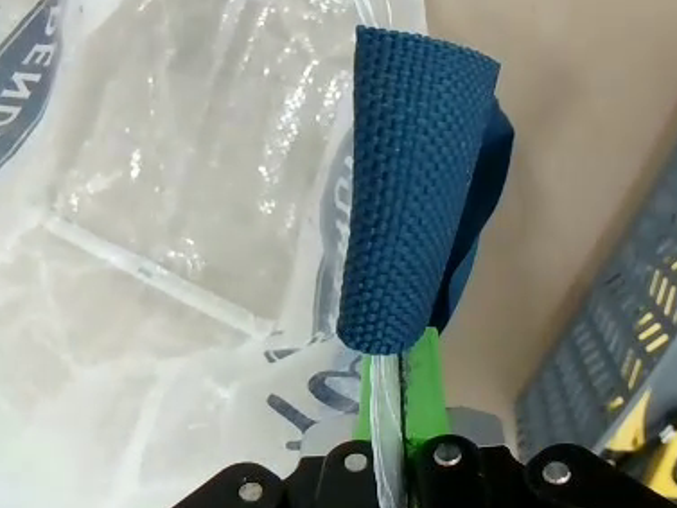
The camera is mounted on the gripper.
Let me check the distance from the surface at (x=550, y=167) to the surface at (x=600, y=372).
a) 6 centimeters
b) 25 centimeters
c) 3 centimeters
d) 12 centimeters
d

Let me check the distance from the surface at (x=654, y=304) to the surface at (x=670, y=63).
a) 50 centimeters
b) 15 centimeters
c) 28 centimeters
b

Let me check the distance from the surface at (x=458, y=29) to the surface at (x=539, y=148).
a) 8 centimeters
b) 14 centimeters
a

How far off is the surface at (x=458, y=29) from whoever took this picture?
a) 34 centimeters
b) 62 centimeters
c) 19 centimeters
a

